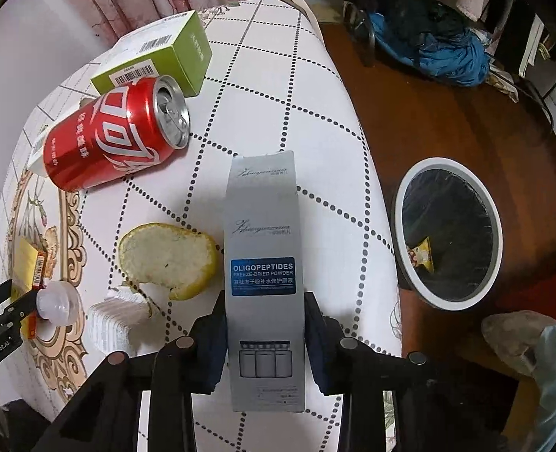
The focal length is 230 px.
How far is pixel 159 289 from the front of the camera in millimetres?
131

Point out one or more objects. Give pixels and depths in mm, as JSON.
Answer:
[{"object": "bin", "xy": [448, 231], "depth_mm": 411}, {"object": "grey carton", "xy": [262, 284], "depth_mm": 93}, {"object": "round table", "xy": [276, 75], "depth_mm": 164}, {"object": "red can", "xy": [116, 132], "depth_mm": 101}, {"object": "green box", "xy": [154, 56], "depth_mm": 116}]

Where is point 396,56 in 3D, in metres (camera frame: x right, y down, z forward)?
(0.440, -0.625, 0.610)

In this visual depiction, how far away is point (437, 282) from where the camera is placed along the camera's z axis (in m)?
0.40

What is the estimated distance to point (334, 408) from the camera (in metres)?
0.11

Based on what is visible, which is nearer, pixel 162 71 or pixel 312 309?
pixel 312 309

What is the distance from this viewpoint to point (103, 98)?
0.321 feet

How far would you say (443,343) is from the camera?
0.47 meters

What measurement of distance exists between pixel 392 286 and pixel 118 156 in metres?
0.18

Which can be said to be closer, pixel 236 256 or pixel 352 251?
pixel 236 256

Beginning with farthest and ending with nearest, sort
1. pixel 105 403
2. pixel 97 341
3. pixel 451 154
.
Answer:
1. pixel 451 154
2. pixel 97 341
3. pixel 105 403

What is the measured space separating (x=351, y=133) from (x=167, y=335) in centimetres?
17.9

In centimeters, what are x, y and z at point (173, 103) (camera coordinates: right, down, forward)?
(-6.8, -8.2, 12.9)

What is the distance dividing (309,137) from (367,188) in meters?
0.05

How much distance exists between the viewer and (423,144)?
608 mm

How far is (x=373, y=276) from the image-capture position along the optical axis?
0.12 meters

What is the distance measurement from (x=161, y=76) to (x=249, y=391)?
17.6cm

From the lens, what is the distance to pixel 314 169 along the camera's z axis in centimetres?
14.1
